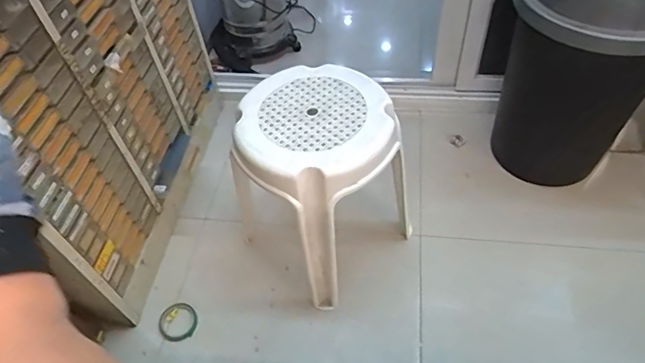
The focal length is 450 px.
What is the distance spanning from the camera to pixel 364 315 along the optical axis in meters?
1.07

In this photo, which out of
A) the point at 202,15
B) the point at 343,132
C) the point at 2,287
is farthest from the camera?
the point at 202,15

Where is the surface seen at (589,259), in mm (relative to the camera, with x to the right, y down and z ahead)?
(680, 199, 1150)

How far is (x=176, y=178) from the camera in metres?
1.19

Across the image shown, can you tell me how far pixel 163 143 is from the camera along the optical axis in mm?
1176

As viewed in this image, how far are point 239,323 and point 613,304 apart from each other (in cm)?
93.9

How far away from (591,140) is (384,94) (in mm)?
775

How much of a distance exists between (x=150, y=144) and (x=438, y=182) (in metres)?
0.77

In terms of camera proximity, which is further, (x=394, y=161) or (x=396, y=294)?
(x=396, y=294)

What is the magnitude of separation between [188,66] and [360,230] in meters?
0.67

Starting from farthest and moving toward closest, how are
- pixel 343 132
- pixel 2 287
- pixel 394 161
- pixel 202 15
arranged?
1. pixel 202 15
2. pixel 394 161
3. pixel 343 132
4. pixel 2 287

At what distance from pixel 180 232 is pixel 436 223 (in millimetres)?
698

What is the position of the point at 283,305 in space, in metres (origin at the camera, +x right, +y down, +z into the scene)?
(-0.095, 0.306, 1.110)

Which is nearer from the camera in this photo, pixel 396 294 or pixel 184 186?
pixel 396 294

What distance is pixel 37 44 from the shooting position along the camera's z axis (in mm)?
744

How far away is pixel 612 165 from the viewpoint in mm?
1349

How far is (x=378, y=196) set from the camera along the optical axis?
1.26 meters

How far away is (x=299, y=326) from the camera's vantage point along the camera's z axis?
3.499 ft

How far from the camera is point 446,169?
4.366 ft

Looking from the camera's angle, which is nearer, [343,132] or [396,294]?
[343,132]

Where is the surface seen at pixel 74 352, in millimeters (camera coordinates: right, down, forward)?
(-149, 102, 270)

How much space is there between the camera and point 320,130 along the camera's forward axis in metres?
0.85

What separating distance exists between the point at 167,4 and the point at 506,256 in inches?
42.39
